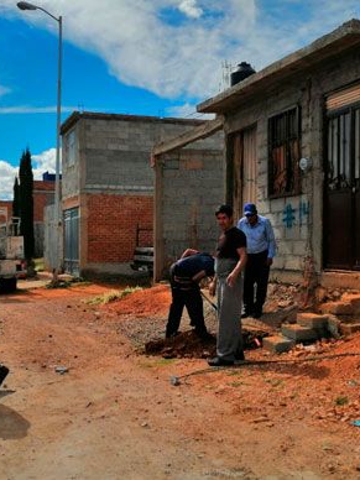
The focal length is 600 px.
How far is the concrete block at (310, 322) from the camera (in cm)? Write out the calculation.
Endpoints: (296, 318), (327, 323)
True size ~ 40.9 cm
Size in the image = sqrt((327 - 296)**2 + (323 - 318)**2) = 31 px
Depth = focal length * true size / size in the image = 600 * 40.9 / 31 = 791.6 cm
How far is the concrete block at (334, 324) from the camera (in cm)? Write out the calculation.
Endpoints: (332, 315), (334, 338)
True size ~ 29.2 cm
Size in the image = sqrt((334 - 332)**2 + (338 - 315)**2) = 23 px
Depth = focal length * true size / size in the image = 600 * 29.2 / 23 = 761.7 cm
